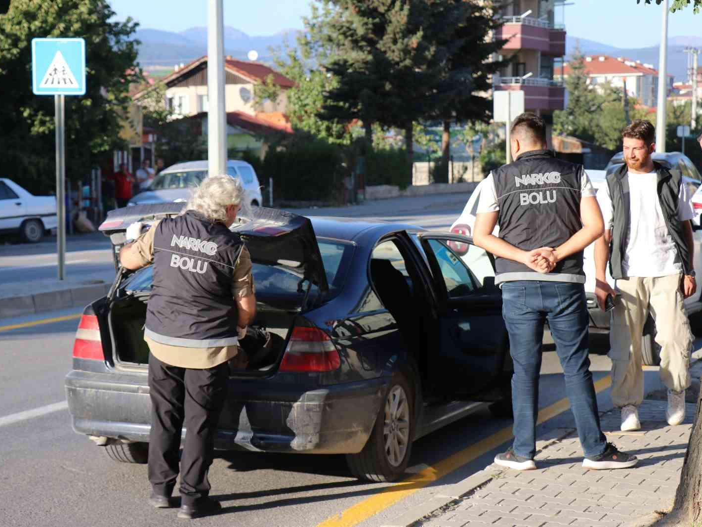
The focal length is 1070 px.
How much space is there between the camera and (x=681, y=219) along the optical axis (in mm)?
6689

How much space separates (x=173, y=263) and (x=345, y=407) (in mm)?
1120

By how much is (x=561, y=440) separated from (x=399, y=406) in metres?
1.14

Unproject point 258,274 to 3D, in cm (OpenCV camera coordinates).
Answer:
(-50, 6, 578)

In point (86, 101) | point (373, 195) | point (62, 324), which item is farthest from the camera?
point (373, 195)

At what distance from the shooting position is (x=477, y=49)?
172 feet

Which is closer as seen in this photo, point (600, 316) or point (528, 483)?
point (528, 483)

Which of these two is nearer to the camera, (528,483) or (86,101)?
(528,483)

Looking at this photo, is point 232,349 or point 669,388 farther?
point 669,388

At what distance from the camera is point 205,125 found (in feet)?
190

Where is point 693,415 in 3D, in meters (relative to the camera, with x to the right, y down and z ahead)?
(2.26, 1.00, 7.11)

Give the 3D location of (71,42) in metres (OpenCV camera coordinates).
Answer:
(-3.50, -2.77, 13.41)

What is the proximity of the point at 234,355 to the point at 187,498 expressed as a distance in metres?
0.73

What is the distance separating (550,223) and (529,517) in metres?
1.58

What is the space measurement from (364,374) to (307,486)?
773mm

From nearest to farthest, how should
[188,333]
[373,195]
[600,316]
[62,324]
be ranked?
[188,333] → [600,316] → [62,324] → [373,195]

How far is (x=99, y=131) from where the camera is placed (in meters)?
26.9

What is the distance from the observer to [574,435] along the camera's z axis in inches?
255

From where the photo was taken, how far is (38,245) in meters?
22.9

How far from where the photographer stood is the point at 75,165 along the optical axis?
26.7 metres

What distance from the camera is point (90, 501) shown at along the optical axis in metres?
5.52

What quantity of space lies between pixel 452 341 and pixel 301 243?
1331mm

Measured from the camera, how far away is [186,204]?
5.33 meters
